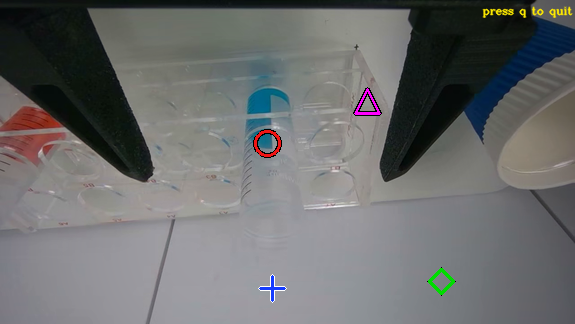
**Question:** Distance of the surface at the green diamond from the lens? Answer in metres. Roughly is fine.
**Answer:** roughly 0.26 m

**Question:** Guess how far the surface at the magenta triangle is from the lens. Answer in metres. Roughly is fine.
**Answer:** roughly 0.24 m

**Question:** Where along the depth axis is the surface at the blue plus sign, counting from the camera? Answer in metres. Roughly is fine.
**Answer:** roughly 0.27 m

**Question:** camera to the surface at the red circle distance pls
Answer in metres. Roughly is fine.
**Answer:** roughly 0.15 m

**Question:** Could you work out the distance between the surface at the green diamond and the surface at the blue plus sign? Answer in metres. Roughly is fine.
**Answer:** roughly 0.16 m

